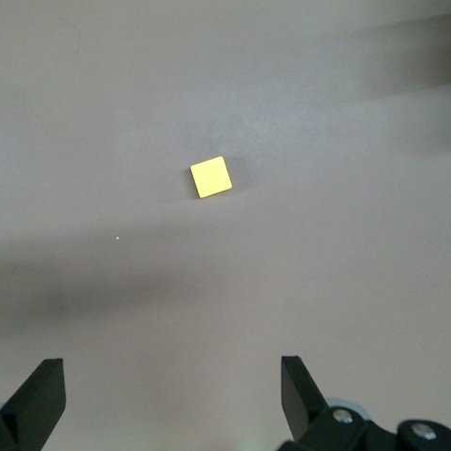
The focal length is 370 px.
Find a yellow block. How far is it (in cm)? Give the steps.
Pixel: (210, 175)
Edges: (195, 182), (227, 171)
Size in pixels = sqrt((227 - 195)**2 + (182 - 171)**2) = 34 px
Actual size ~ 4.8 cm
Distance = focal length * actual size / size in pixels = 370 * 4.8 / 34 = 52.2 cm
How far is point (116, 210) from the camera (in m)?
0.590
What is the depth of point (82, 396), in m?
0.647
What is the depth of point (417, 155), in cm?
56.5
